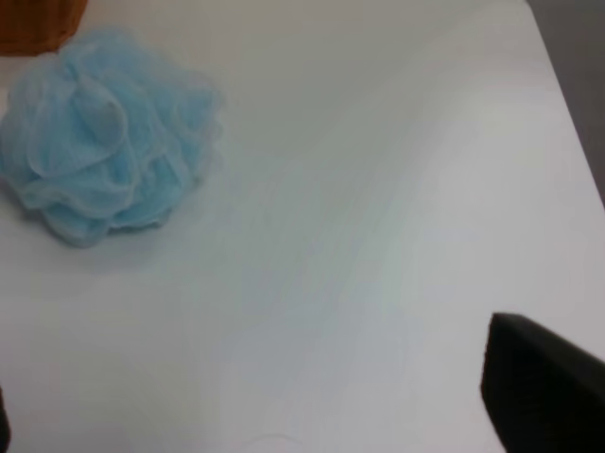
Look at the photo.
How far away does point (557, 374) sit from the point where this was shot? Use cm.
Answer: 9.3 centimetres
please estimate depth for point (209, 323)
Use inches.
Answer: 12.5 inches
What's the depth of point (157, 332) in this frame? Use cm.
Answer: 30.9 centimetres
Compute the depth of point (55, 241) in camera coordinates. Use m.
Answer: 0.325 metres
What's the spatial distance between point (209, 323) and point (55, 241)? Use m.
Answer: 0.099 metres
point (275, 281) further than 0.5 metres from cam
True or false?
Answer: false
